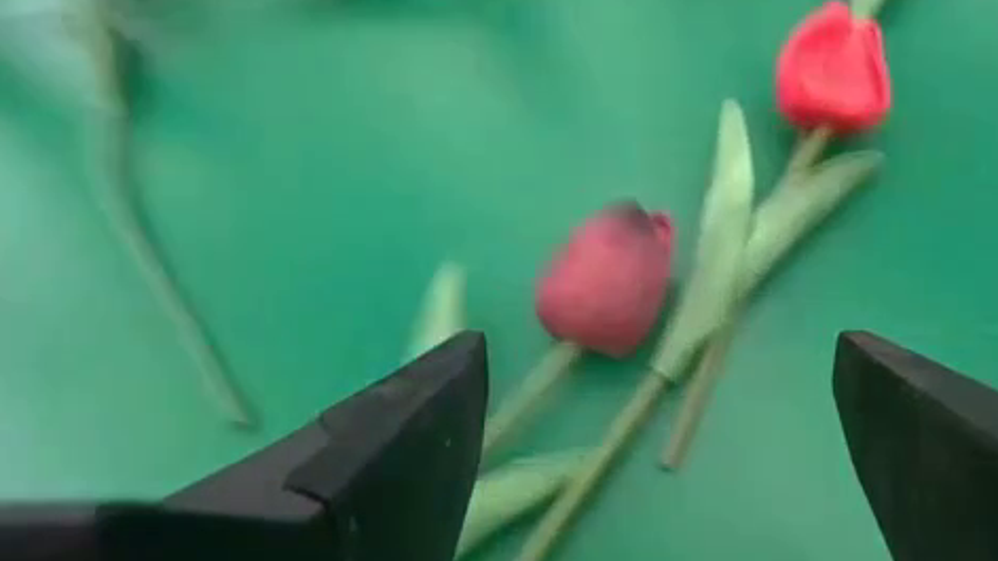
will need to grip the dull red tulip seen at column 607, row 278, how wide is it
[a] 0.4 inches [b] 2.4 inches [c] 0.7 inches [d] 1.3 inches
[d]
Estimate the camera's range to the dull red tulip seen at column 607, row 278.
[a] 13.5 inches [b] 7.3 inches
[b]
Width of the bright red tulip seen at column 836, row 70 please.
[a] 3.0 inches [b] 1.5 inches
[b]
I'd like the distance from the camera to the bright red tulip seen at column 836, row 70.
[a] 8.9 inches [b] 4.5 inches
[a]
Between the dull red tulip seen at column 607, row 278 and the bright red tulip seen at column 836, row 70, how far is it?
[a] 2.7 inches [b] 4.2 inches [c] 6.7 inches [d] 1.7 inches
[b]
